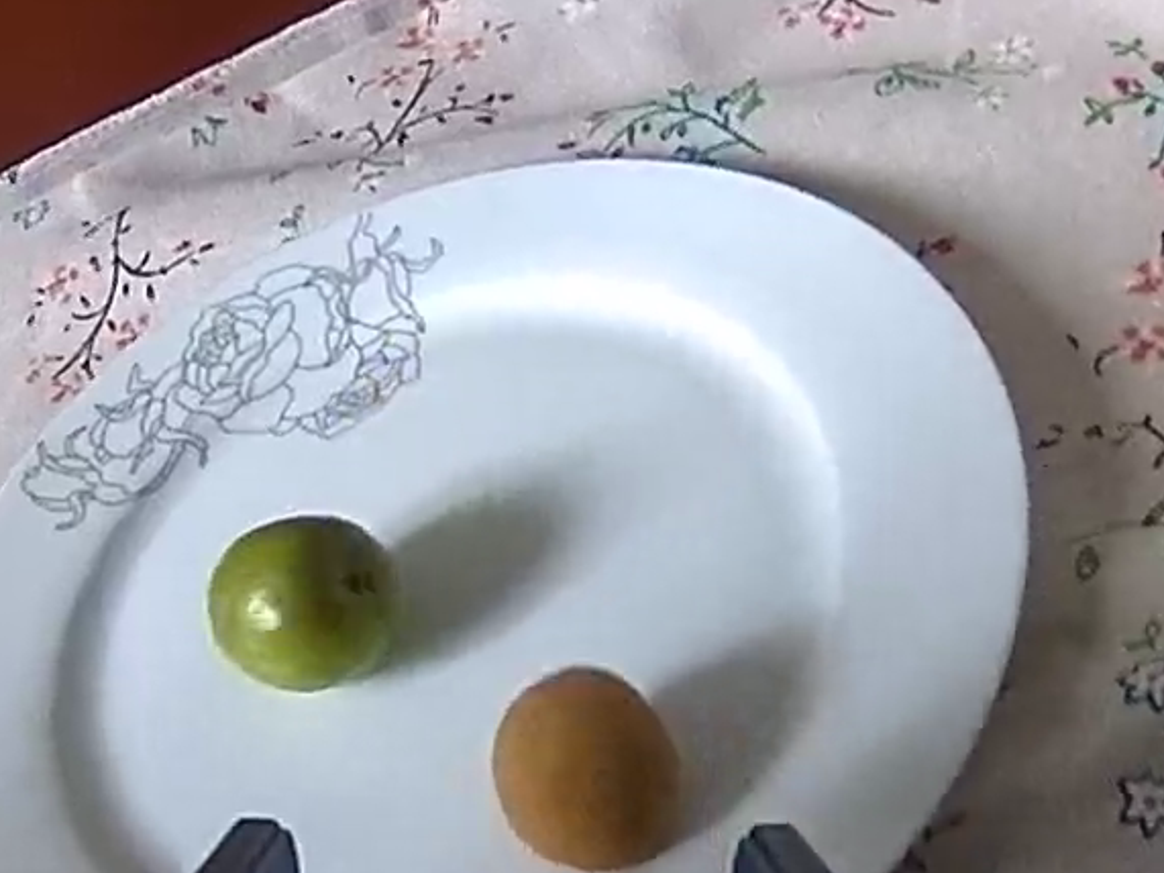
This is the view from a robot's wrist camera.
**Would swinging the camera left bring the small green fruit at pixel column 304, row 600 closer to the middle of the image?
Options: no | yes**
yes

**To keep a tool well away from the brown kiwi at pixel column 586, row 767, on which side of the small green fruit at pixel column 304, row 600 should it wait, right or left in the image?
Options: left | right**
left

